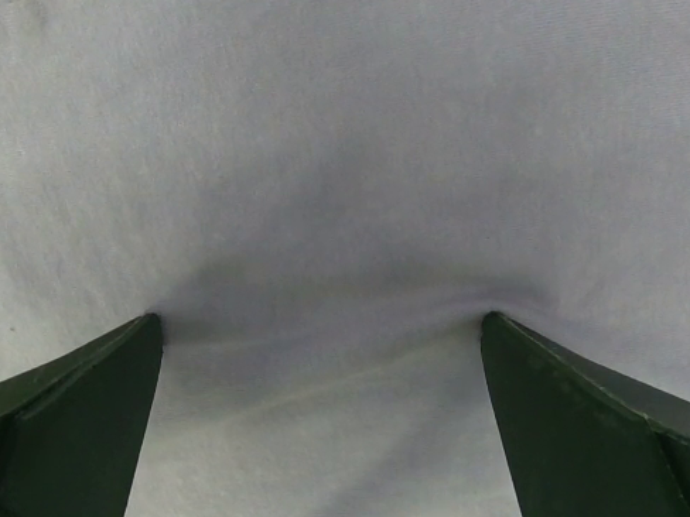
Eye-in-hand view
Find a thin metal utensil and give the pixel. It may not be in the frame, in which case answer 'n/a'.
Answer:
n/a
Any cloth in view? (yes/no)
Answer:
yes
